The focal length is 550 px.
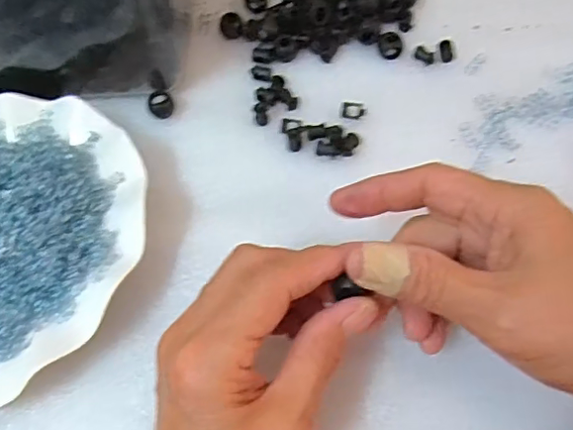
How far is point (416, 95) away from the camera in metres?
0.353

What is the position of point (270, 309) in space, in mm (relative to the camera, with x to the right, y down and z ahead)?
(-6, 36, 210)

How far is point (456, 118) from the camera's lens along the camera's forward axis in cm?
34.3

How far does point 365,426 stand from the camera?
259 mm

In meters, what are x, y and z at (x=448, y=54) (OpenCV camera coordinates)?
(0.107, -0.105, 0.369)

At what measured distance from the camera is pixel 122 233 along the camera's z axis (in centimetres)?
28.9

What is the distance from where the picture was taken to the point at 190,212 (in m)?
0.318

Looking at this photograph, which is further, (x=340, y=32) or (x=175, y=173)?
(x=340, y=32)

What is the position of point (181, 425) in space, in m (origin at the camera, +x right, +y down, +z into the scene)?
(-0.039, 0.079, 0.205)

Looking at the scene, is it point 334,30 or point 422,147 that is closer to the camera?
point 422,147

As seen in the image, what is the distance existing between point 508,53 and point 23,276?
1.067 feet

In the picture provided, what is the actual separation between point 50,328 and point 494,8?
13.89 inches

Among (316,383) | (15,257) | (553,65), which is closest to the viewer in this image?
(316,383)

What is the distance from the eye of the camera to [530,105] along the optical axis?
345 mm

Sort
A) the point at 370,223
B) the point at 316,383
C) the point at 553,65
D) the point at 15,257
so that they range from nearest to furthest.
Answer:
1. the point at 316,383
2. the point at 15,257
3. the point at 370,223
4. the point at 553,65

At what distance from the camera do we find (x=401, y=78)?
1.186 ft

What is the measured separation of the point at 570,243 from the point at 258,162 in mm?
184

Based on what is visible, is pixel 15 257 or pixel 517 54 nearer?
pixel 15 257

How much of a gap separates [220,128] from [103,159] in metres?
0.075

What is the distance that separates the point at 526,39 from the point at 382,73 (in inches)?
4.01

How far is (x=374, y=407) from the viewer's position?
0.860ft

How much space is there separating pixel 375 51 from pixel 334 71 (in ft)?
0.106

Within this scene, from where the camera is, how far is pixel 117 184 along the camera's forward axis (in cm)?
30.8
